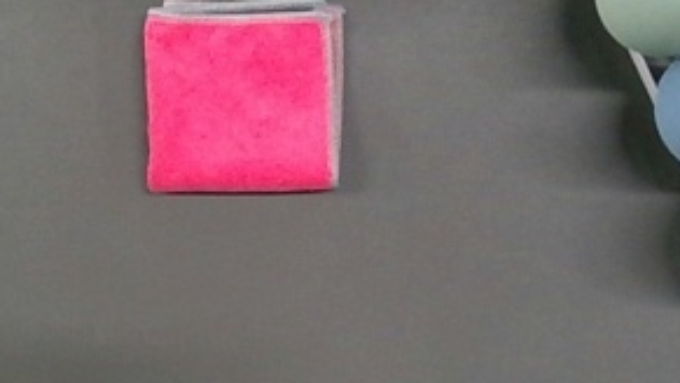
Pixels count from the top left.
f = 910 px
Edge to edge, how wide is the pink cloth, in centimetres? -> about 12.1 cm
